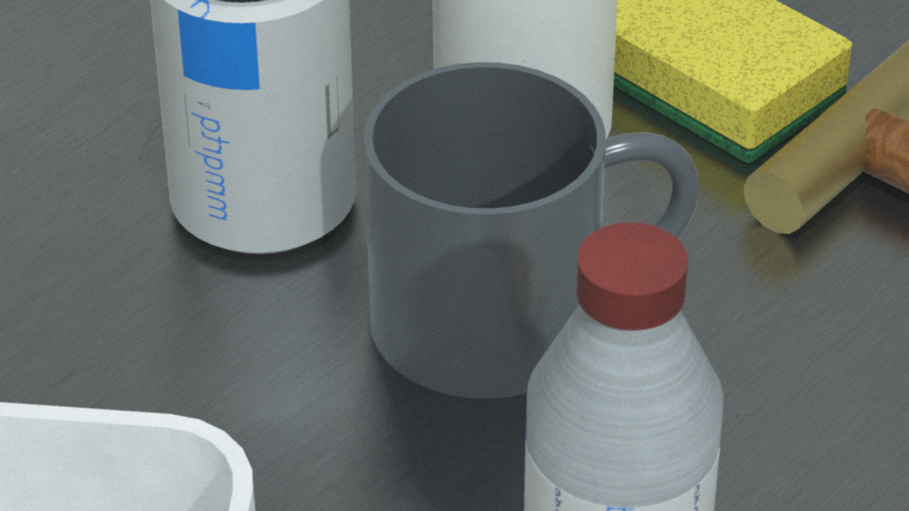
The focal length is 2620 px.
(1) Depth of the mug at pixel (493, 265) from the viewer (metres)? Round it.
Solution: 0.88
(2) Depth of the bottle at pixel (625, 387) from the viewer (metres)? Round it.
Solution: 0.72
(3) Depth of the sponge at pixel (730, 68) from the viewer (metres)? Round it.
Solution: 1.01
